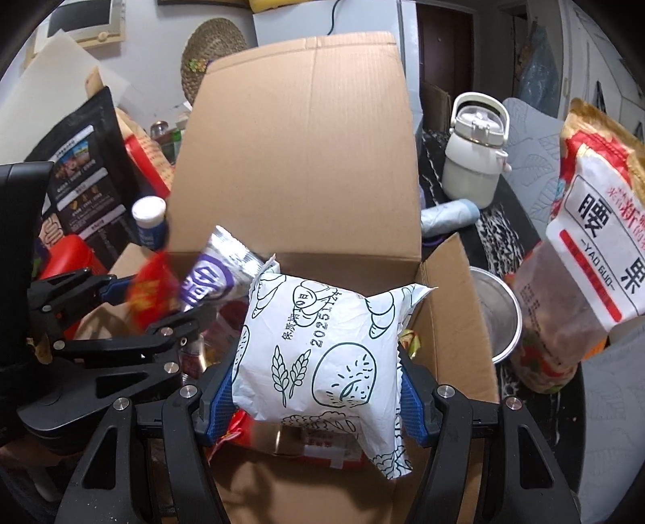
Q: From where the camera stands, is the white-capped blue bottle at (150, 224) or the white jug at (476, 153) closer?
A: white-capped blue bottle
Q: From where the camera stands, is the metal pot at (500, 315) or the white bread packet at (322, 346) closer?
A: white bread packet
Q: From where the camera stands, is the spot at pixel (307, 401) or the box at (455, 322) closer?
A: spot at pixel (307, 401)
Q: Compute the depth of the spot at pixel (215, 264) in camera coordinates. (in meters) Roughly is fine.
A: 0.17
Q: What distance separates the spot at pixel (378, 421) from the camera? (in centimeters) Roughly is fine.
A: 7
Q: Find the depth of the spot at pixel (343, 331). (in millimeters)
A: 86
